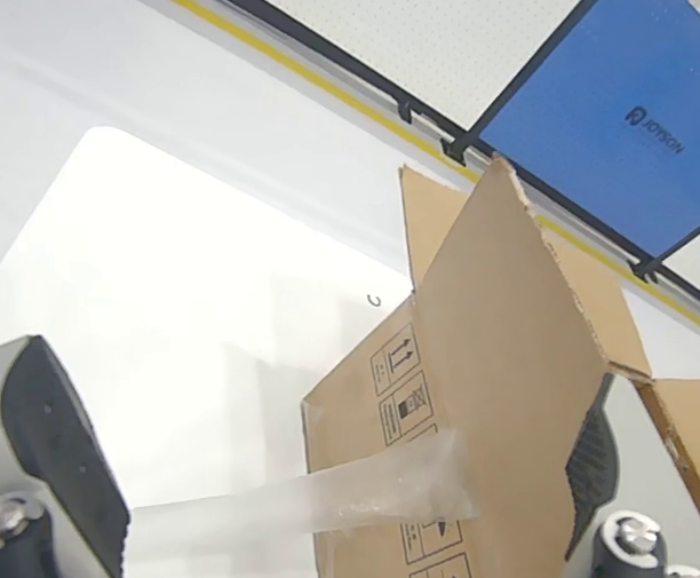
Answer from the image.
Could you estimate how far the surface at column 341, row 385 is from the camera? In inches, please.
17.1 in.
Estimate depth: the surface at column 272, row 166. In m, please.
1.813 m.
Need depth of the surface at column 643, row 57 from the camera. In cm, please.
243.0 cm.
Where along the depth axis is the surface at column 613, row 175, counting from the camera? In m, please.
2.834 m.
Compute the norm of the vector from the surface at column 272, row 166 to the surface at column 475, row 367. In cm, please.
160.8 cm.
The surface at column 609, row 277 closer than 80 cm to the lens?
Yes.
